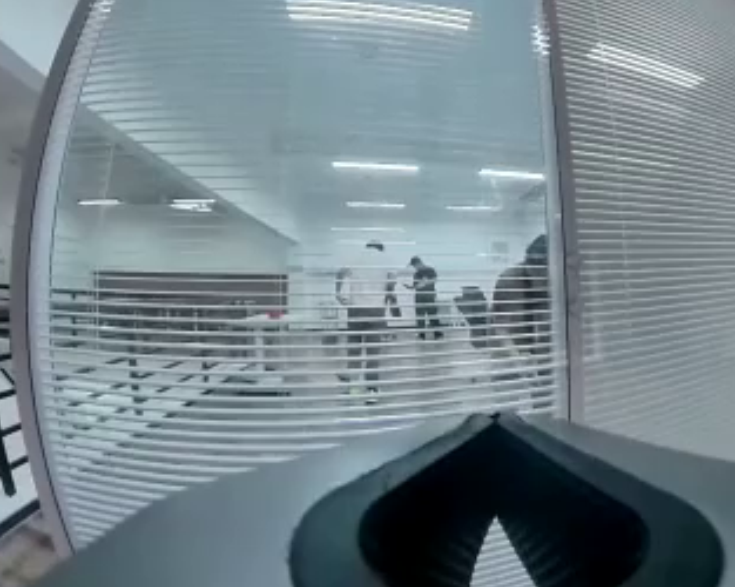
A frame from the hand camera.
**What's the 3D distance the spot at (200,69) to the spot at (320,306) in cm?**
51 cm

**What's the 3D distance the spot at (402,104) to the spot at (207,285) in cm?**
47 cm

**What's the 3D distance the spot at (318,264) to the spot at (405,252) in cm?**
15 cm

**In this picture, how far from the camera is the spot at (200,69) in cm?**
63 cm

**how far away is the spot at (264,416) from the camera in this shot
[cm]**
63 cm

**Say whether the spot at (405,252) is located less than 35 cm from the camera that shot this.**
No

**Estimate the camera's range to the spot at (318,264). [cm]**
63 cm

